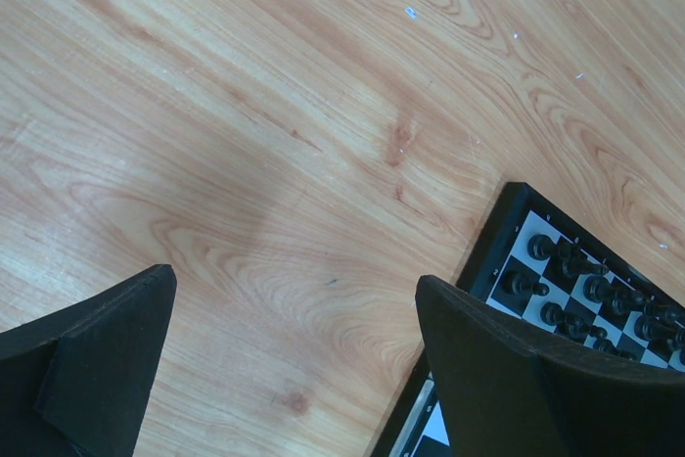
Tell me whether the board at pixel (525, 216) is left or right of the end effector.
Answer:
right
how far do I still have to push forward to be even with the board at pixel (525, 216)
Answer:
0.103 m
